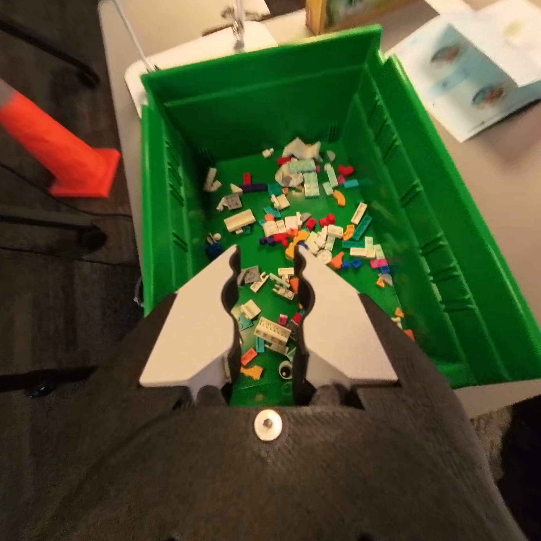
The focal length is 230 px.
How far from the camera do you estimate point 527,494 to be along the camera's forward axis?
0.260 meters

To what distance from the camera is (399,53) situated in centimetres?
31.5

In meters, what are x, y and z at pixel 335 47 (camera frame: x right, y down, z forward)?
(0.058, -0.197, 0.200)

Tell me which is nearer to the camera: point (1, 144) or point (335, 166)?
point (335, 166)

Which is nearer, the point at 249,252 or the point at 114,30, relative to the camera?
the point at 249,252

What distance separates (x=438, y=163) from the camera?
0.159 meters

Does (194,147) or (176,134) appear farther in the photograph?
(194,147)

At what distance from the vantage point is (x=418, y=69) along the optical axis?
11.97 inches

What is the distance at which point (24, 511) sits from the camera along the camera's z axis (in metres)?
0.815

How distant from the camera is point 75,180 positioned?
1.136 m

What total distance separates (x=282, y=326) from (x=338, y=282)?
13.6 centimetres

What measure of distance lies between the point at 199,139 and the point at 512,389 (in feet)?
1.279

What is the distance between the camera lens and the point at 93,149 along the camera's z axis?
3.835ft

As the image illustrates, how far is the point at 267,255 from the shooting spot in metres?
0.247

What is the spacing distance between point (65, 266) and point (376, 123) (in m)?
1.388

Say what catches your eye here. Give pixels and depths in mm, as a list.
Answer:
- green bin (257,88): 217 mm
- orange cone (55,149): 999 mm

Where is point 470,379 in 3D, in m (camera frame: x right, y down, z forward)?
(0.140, 0.077, 0.160)

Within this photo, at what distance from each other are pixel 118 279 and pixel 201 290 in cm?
116.7
